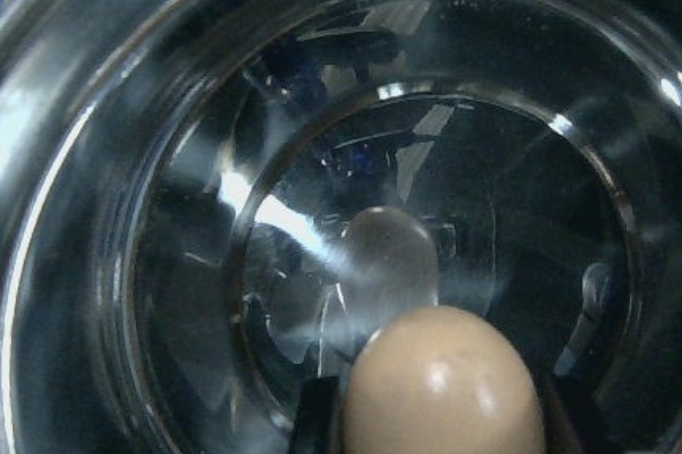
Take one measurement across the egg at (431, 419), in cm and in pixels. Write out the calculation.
True size ~ 4.0 cm
Edges: (342, 419), (541, 419)
Size in pixels = 541 - 342 = 199 px
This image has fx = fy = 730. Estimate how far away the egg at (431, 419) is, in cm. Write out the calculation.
Depth = focal length * true size / size in pixels = 730 * 4.0 / 199 = 14.7 cm
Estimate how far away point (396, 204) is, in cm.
23.6
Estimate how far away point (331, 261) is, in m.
0.235
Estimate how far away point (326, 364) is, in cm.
23.2
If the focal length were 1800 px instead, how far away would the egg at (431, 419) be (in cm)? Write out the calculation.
Depth = focal length * true size / size in pixels = 1800 * 4.0 / 199 = 36.2 cm
